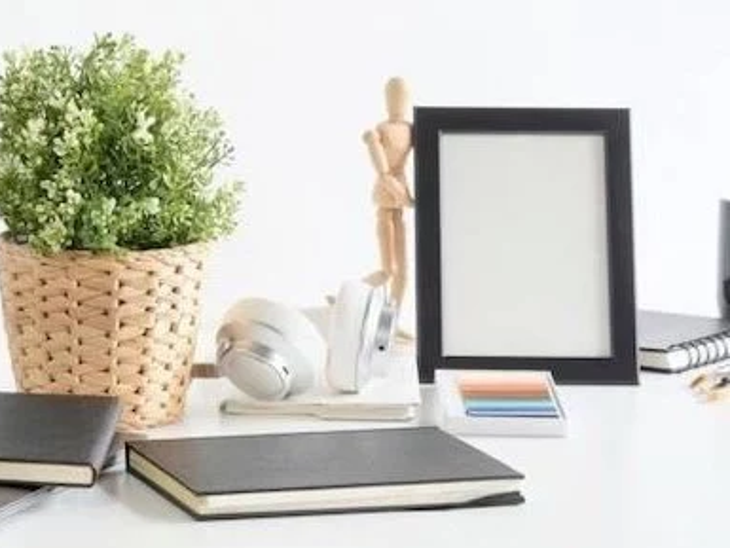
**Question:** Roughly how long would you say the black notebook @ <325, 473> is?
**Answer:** 0.25 meters.

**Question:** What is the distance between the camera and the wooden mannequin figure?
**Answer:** 2.20 meters.

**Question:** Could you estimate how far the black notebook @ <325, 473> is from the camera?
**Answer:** 1.86 meters.

